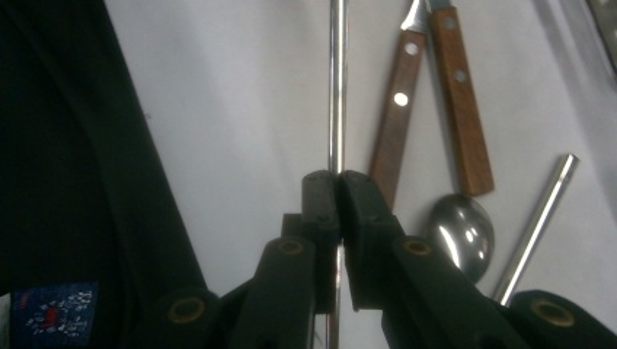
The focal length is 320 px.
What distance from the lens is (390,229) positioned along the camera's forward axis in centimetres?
7.2

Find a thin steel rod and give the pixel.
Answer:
(335, 87)

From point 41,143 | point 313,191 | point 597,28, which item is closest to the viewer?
point 313,191

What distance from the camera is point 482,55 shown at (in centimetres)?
17.1

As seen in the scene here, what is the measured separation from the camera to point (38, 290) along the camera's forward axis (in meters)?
0.196

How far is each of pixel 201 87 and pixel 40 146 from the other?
11.6 cm

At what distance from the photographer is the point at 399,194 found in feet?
0.556

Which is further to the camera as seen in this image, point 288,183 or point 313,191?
point 288,183

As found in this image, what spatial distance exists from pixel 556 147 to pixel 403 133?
0.087 m

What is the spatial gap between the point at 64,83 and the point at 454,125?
0.244 meters

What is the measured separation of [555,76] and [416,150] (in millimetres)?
86

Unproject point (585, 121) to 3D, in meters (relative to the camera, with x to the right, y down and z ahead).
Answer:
(0.150, -0.029, 0.170)

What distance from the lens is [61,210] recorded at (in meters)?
0.198

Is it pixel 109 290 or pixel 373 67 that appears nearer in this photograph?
pixel 373 67

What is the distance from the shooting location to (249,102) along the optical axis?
171 millimetres

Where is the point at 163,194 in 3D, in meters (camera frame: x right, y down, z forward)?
(-0.088, 0.012, 0.193)

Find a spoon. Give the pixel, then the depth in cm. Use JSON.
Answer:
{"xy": [460, 233], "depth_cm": 15.9}

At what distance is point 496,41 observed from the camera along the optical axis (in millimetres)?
171

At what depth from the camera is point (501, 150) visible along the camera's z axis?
0.170m
